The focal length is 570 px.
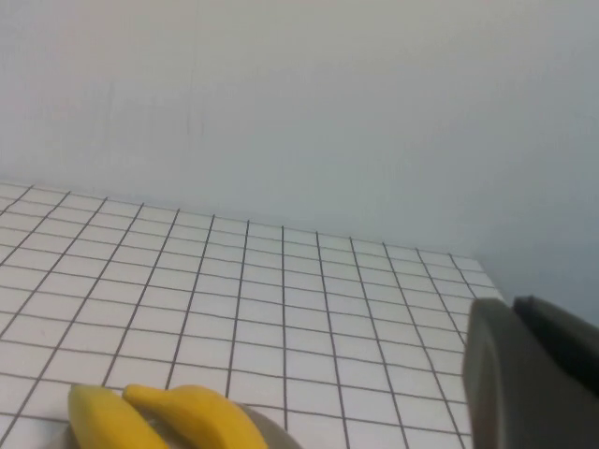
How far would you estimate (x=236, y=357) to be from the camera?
1.658ft

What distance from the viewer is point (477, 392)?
0.110m

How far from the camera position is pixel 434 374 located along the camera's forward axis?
0.541 metres

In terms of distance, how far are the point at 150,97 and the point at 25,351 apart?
0.351m

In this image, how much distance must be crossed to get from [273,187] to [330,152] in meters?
0.089

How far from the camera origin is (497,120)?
0.721 metres

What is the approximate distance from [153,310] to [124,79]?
0.299 m

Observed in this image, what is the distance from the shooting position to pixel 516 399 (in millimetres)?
66

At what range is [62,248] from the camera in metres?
0.620

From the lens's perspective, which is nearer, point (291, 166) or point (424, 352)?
point (424, 352)

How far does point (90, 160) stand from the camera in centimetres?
72.6

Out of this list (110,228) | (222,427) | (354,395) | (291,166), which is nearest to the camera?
(222,427)

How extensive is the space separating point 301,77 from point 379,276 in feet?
0.862

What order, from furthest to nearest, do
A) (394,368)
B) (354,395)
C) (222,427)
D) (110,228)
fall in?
(110,228) > (394,368) > (354,395) > (222,427)

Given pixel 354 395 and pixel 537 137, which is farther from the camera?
pixel 537 137

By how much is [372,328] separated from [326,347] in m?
0.070

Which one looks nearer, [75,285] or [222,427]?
[222,427]

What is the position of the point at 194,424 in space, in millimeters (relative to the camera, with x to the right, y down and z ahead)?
(-69, 125, 380)

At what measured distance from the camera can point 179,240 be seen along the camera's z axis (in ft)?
2.259

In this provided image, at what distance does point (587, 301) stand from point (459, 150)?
12.90 inches

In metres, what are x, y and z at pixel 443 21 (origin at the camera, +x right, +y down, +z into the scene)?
(0.169, -0.250, 0.664)

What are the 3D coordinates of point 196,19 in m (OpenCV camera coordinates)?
(-0.116, -0.249, 0.654)

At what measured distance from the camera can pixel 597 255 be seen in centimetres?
81.9
